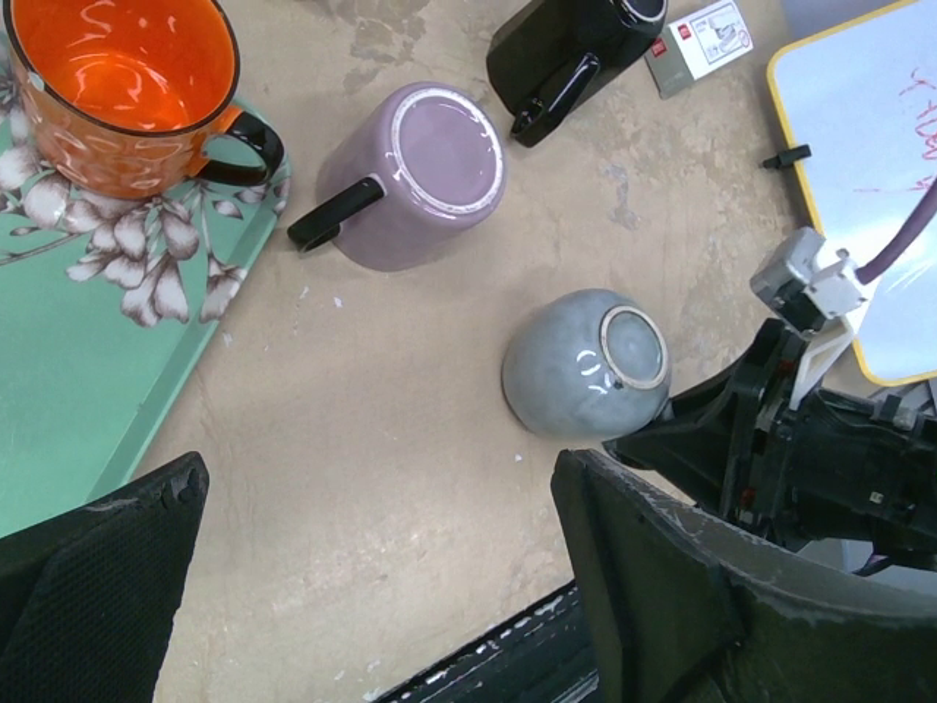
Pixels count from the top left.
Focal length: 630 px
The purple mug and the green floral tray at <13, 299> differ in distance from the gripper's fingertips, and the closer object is the purple mug.
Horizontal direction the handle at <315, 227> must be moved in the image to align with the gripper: right.
